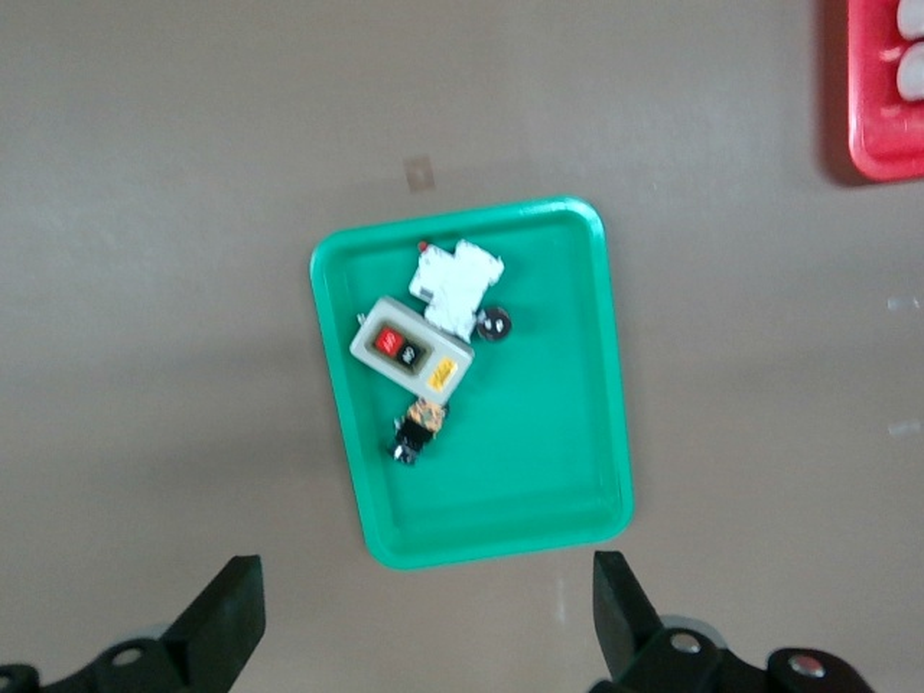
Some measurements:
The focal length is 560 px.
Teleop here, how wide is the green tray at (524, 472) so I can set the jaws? Just about 262 millimetres.
